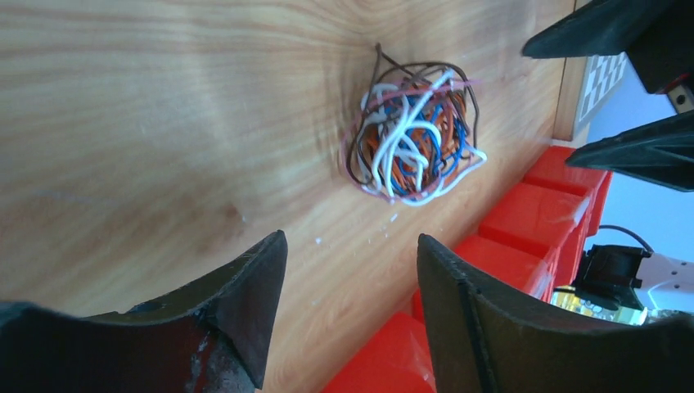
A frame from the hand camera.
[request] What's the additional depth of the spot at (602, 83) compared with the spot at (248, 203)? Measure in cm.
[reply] about 36.1 cm
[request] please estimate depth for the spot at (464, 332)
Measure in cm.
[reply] about 8.4 cm
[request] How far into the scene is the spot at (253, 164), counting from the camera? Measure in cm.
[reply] about 15.3 cm
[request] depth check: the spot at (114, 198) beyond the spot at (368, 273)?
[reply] no
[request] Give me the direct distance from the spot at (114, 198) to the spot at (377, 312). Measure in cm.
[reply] about 19.8 cm
